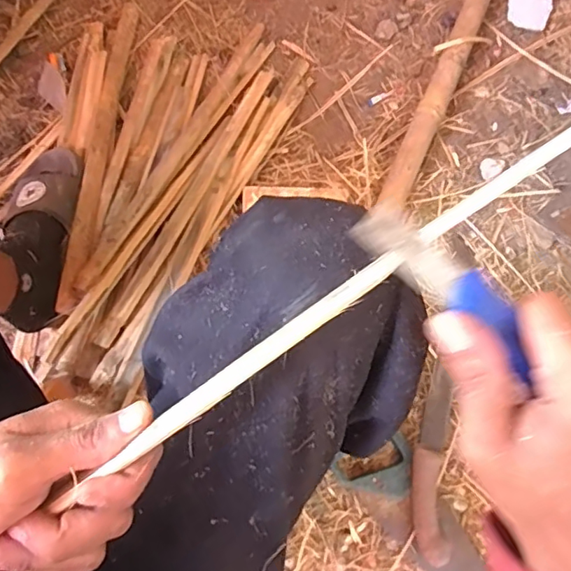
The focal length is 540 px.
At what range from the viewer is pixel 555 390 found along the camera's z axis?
21.4 centimetres

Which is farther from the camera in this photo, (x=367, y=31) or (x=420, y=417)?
(x=367, y=31)

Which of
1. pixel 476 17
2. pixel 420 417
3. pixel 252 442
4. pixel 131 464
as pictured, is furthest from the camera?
pixel 476 17

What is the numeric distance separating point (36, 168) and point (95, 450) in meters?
0.628

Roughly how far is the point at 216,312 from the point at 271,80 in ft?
2.112

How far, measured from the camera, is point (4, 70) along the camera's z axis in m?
0.826

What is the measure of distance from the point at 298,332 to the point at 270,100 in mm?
648

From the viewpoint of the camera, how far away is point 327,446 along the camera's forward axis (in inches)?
12.27

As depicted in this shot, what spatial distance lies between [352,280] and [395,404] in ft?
0.324

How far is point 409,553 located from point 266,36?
793 mm

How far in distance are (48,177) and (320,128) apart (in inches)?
16.01

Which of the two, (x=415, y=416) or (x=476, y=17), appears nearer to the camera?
(x=415, y=416)

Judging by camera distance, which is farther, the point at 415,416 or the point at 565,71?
the point at 565,71

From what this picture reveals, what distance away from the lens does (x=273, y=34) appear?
2.829 feet

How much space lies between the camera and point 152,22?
0.850 metres

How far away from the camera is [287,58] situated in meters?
0.850

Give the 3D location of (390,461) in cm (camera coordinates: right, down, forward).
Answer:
(13.9, 23.2, 73.7)

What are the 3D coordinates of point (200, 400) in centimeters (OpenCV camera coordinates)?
(-4.0, 5.2, 25.1)

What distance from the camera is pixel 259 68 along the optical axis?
32.53 inches

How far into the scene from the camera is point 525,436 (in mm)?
218

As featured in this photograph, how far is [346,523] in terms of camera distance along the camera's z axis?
73.4 cm

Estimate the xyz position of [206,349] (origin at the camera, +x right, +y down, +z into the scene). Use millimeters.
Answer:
(-41, 32, 281)

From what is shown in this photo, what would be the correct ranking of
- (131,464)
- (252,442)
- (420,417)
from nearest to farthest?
1. (131,464)
2. (252,442)
3. (420,417)
